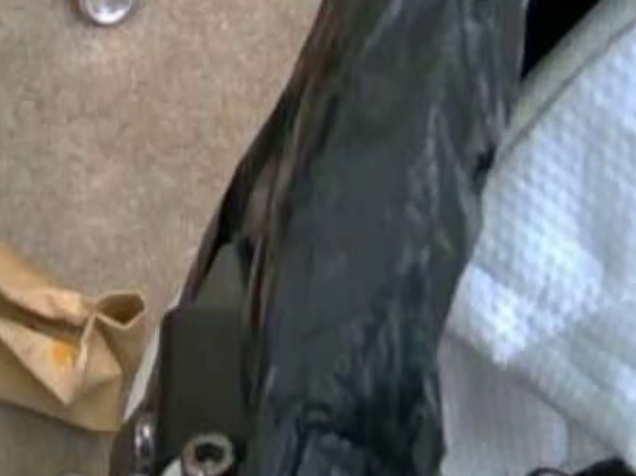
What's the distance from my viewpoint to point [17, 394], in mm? Approx. 437 mm.
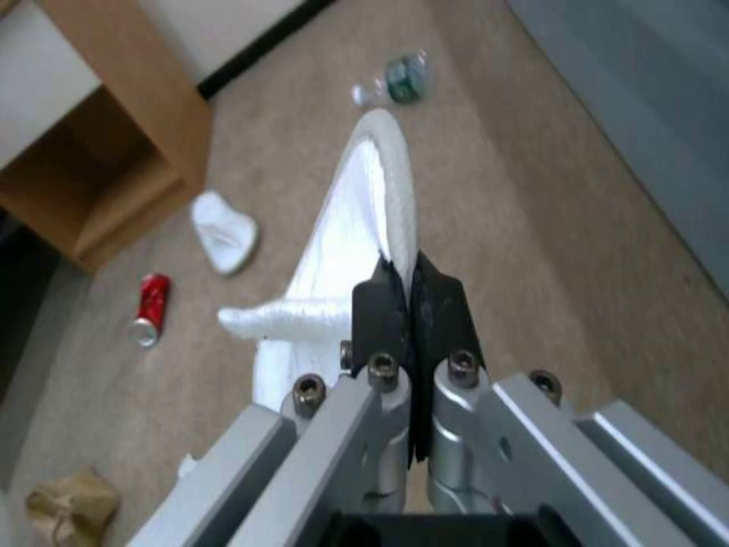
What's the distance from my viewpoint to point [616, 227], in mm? Approx. 446 mm.
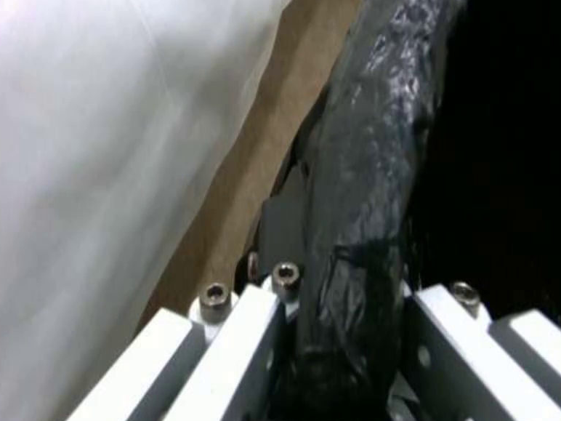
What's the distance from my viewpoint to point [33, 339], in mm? Approx. 102 mm.
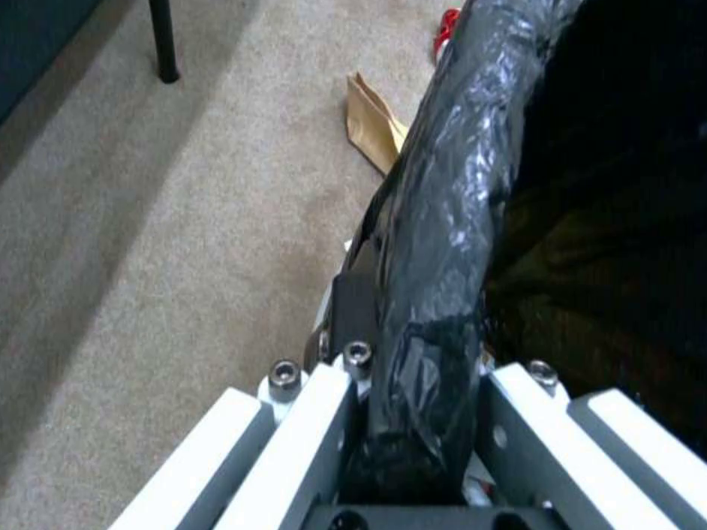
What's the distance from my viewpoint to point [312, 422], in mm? Approx. 76 mm.
